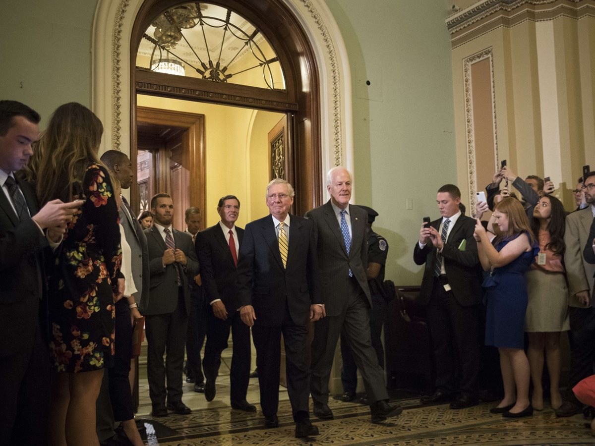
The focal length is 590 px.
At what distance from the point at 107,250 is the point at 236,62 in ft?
11.3

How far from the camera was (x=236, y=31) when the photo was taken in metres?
5.23

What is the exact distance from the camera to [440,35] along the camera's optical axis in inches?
233

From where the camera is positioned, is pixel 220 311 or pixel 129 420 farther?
pixel 220 311

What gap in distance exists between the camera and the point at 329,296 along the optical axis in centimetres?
372

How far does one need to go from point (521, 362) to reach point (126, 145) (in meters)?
3.10

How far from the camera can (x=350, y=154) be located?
17.0ft

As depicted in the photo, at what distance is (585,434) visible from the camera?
131 inches

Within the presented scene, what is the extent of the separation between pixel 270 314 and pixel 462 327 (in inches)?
62.9

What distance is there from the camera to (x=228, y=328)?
443cm

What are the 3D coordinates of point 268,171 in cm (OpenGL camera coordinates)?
(-38, 69, -780)

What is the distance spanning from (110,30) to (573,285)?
3752mm

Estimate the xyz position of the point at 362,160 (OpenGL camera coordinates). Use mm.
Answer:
(590, 563, -5324)

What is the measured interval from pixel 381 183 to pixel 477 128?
46.8 inches

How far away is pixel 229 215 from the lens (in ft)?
15.0

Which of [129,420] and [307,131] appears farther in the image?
[307,131]

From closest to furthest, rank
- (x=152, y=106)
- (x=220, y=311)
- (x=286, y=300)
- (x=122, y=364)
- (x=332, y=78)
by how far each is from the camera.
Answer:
(x=122, y=364) < (x=286, y=300) < (x=220, y=311) < (x=332, y=78) < (x=152, y=106)

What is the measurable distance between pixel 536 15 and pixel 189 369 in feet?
15.2

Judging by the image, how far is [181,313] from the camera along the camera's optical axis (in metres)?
4.16

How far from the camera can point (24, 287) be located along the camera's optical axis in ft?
6.01

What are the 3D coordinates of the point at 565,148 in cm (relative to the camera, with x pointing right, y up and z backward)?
(239, 67, -525)

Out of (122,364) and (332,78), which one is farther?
(332,78)

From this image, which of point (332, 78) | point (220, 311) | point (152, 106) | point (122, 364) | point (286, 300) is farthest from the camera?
point (152, 106)
